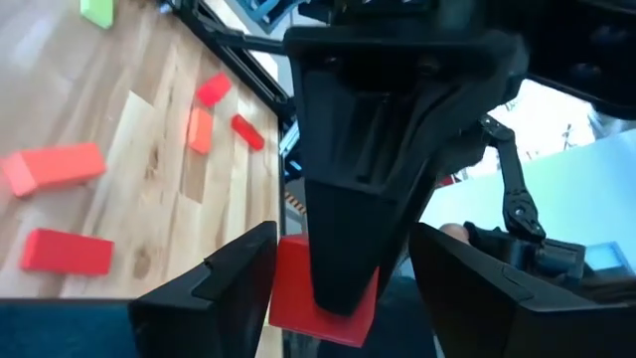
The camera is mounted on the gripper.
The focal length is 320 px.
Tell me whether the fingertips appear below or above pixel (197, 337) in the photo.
Above.
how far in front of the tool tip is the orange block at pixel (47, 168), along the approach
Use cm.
Roughly 14.9 cm.
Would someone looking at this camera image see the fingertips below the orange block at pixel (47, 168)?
Yes.
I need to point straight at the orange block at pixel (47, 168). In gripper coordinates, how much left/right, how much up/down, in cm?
Left: 23.2 cm; down: 2.2 cm.
